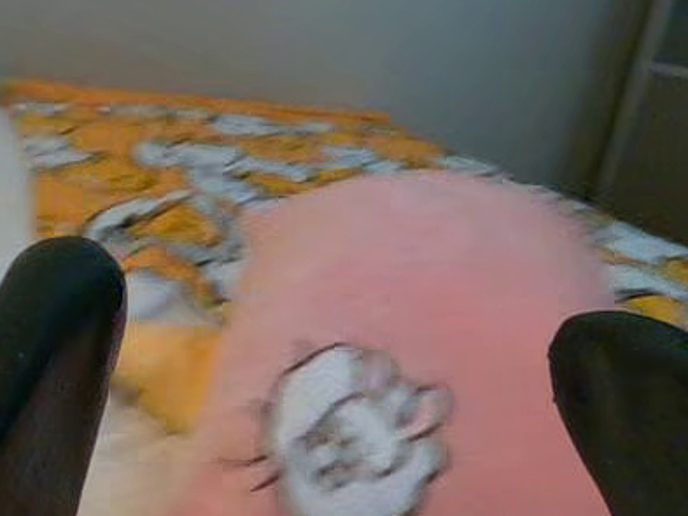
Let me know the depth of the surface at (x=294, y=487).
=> Approximately 24.0 centimetres.
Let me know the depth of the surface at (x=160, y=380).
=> Approximately 41.5 centimetres.
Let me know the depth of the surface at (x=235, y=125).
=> Approximately 111.0 centimetres.
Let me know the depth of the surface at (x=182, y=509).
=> Approximately 24.1 centimetres.
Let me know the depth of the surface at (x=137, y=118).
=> Approximately 107.2 centimetres.
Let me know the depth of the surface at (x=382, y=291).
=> Approximately 32.4 centimetres.
